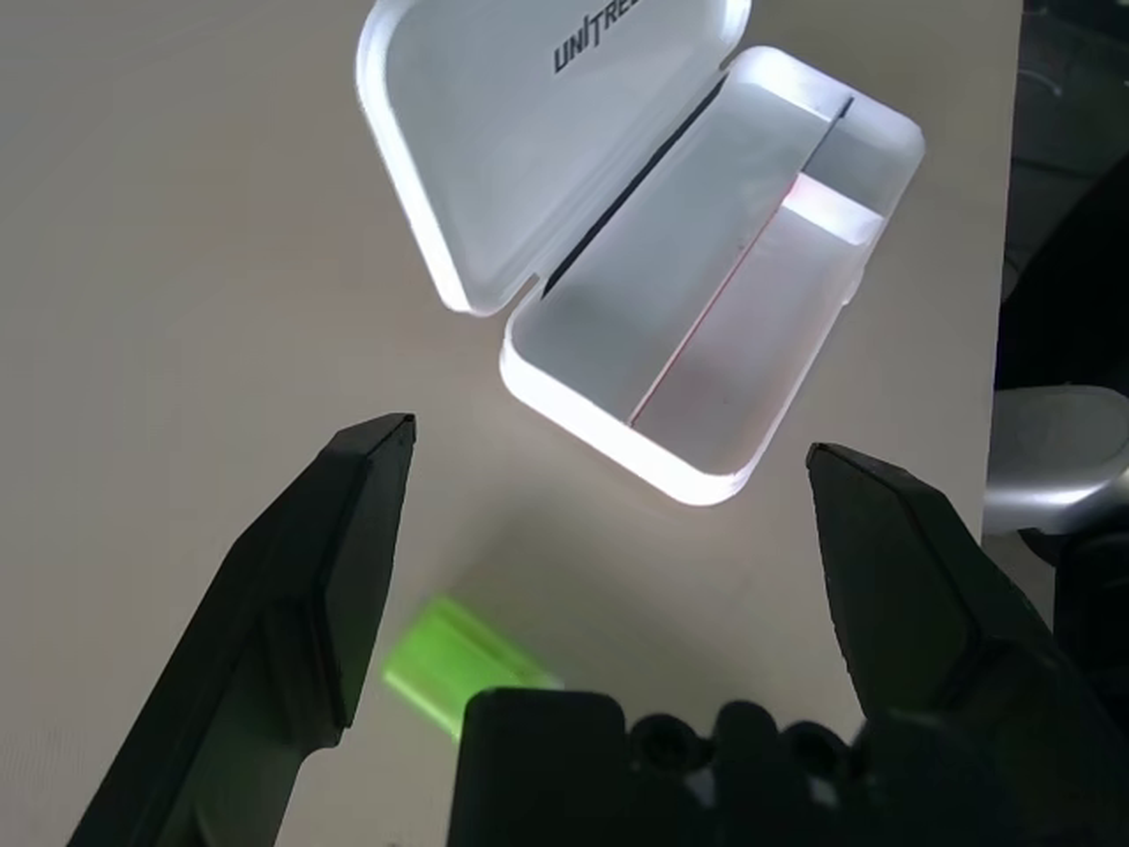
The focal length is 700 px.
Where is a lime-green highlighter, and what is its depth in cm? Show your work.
Position in the image: (448, 657)
Edges: (433, 719), (500, 637)
Apparent size = sqrt((500 - 433)**2 + (719 - 637)**2) = 106 px
Physical size ~ 2.4 cm
Depth = focal length * physical size / apparent size = 700 * 2.4 / 106 = 15.8 cm
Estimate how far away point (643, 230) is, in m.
0.251
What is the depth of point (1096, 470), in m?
0.378
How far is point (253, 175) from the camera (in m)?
0.245
